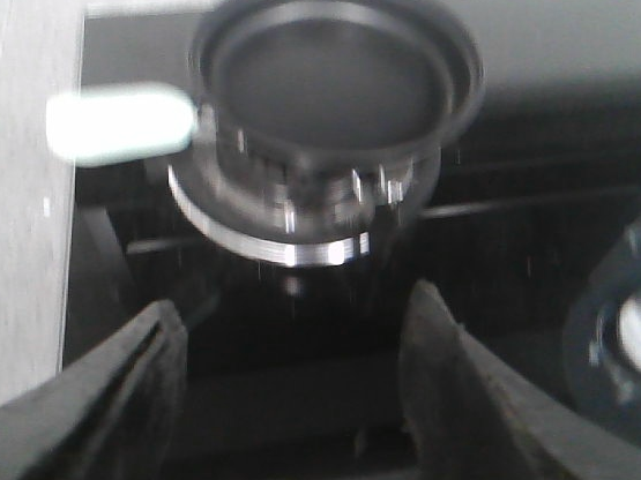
Which is closer: the spot at pixel [325, 454], the spot at pixel [37, 178]?
The spot at pixel [325, 454].
Say the depth of the spot at pixel [303, 164]. Measure in centimetres. Say it as you would aloud.
Twenty-eight centimetres.
How far from the spot at pixel [502, 313] is the spot at pixel [325, 454] (centimetres)? Say it as you would aloud.
Thirteen centimetres.
Along the viewing direction, how far away is the spot at pixel [31, 115] (centimetres)? Say it as you would aloud.
Thirty-nine centimetres.
distance from the spot at pixel [37, 178] to the spot at pixel [20, 119] (centimetres)? Say it as you would aloud.
Six centimetres.
Need depth of the spot at pixel [205, 257] from the camera. Measure in centimetres. Say it as you would aloud.
Thirty-four centimetres.
Determine the additional camera distance of the spot at pixel [20, 119] over the spot at pixel [502, 313]. Measure in centimetres. Say it as you would aloud.
Six centimetres.
How far apart, point to point, are the spot at pixel [303, 164] and the spot at pixel [205, 257] (centimetres)? Say it as you would aloud.
Ten centimetres.
